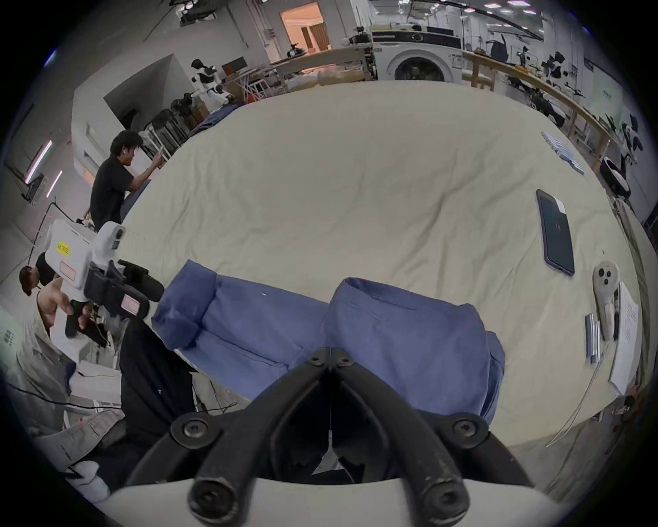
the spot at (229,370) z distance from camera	19.0 cm.
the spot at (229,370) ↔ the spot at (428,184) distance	38.6 cm.
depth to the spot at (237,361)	19.5 cm.
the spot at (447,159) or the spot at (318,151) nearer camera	The spot at (447,159).
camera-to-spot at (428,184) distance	27.1 cm.
